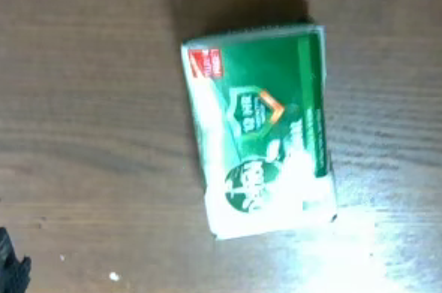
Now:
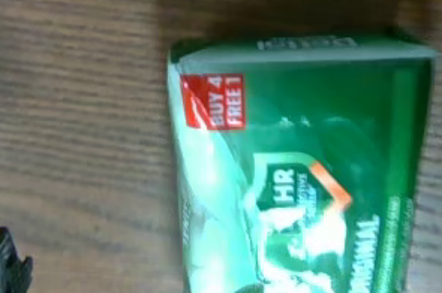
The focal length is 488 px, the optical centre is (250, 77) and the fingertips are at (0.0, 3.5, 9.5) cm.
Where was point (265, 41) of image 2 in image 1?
[232, 30]
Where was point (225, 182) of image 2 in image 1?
[216, 107]
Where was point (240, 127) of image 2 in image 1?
[220, 75]
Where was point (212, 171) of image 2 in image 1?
[208, 102]
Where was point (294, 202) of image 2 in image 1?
[253, 113]
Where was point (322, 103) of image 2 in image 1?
[262, 59]
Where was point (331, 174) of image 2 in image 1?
[271, 96]
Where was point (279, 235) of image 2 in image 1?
[247, 134]
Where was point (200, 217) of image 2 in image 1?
[204, 133]
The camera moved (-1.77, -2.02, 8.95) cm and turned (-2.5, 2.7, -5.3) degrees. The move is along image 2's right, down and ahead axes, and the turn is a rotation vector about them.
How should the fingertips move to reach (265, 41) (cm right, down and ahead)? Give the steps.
Same point in image 1: (232, 30)
Lens distortion: small
With the camera's turn undone = (232, 30) rotated by (2.5, -2.7, 5.3) degrees = (214, 6)
Parallax in x = 214 - 265 = -51 px
Pixels from centre = 214 - 250 = -36 px
Depth = (focal length * move right - pixels from centre * move ahead) / parallax = (488 * (-1.77) - (-36) * 8.95) / (-51) = (-863.76 - (-322.2)) / (-51) = -541.56 / (-51) = 10.6 cm
Right of the camera = (x - centre x) * depth / focal length = (265 - 250) * 10.6 / 488 = 0.3 cm
Down from the camera = (y - centre y) * depth / focal length = (41 - 77) * 10.6 / 488 = -0.8 cm
Offset = (right, down, depth) - fingertips = (0.3, -0.8, 10.6) - (0.0, 3.5, 9.5) = (0.3, -4.3, 1.1) cm
Between the fingers? no
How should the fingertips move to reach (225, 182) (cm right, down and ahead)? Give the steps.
Same point in image 1: (216, 107)
Lens distortion: small
With the camera's turn undone = (216, 107) rotated by (2.5, -2.7, 5.3) degrees = (191, 81)
Parallax in y = 81 - 182 = -101 px
Pixels from centre = 81 - 77 = 4 px
Depth = (focal length * move down - pixels from centre * move ahead) / parallax = (488 * (-2.02) - 4 * 8.95) / (-101) = (-985.76 - 35.8) / (-101) = -1021.56 / (-101) = 10.1 cm
Right of the camera = (x - centre x) * depth / focal length = (225 - 250) * 10.1 / 488 = -0.5 cm
Down from the camera = (y - centre y) * depth / focal length = (182 - 77) * 10.1 / 488 = 2.2 cm
Offset = (right, down, depth) - fingertips = (-0.5, 2.2, 10.1) - (0.0, 3.5, 9.5) = (-0.5, -1.3, 0.6) cm
Between the fingers? maybe
